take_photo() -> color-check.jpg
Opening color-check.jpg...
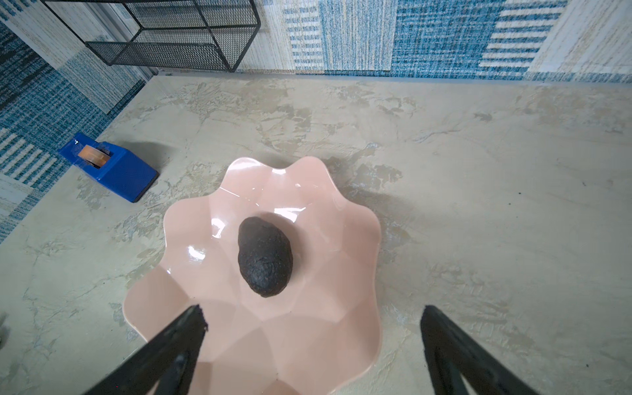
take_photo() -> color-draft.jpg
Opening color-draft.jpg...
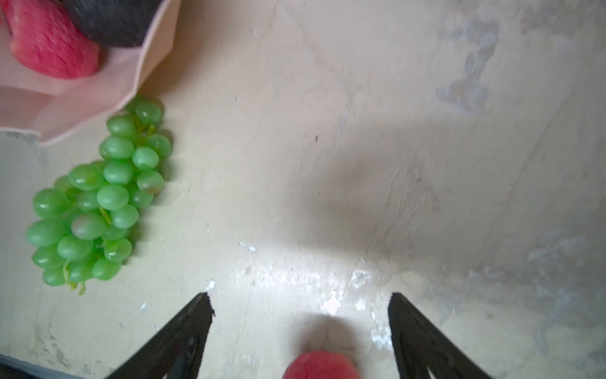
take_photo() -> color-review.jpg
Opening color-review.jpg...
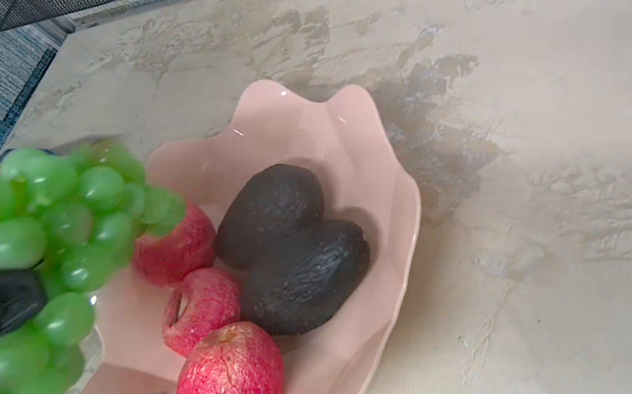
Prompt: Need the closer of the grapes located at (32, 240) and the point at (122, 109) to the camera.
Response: the grapes located at (32, 240)

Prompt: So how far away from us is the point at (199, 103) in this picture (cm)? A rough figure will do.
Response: 53 cm

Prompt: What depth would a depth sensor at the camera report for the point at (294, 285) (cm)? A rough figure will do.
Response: 30 cm

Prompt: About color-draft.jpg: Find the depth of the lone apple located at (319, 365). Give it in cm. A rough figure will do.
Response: 14 cm

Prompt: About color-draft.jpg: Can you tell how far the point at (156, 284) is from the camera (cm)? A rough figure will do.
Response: 20 cm

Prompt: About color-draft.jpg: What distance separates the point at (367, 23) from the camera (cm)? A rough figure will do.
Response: 16 cm

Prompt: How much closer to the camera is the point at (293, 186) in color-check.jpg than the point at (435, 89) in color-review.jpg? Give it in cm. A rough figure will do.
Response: 10 cm

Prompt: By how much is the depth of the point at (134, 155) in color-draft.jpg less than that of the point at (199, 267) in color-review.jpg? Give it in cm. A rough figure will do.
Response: 19 cm

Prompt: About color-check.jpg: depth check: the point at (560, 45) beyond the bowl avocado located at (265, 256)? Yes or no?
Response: yes

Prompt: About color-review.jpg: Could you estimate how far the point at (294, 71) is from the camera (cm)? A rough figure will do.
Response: 48 cm

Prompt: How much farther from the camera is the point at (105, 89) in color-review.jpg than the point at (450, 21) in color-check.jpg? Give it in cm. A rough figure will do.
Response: 31 cm

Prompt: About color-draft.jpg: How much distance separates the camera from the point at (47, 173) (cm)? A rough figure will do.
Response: 24 cm

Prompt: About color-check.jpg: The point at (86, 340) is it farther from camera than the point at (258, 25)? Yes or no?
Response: no

